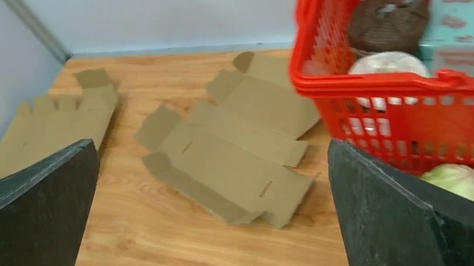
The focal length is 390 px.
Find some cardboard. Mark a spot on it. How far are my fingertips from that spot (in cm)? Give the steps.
Where the fingertips would meet: pixel (196, 151), depth ~ 14.9 cm
Cardboard: pixel (217, 158), depth ~ 66.9 cm
Forward = object depth - fingertip depth = 66.9 - 14.9 = 52.0 cm
Right of the fingertips ~ 1.5 cm
Down from the fingertips ~ 7.5 cm
Distance = sqrt(forward**2 + right**2 + down**2) = sqrt(52.0**2 + 1.5**2 + 7.5**2) = 52.6 cm
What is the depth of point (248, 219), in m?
0.574
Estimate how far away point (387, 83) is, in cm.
36.5
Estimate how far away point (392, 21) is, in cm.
54.5
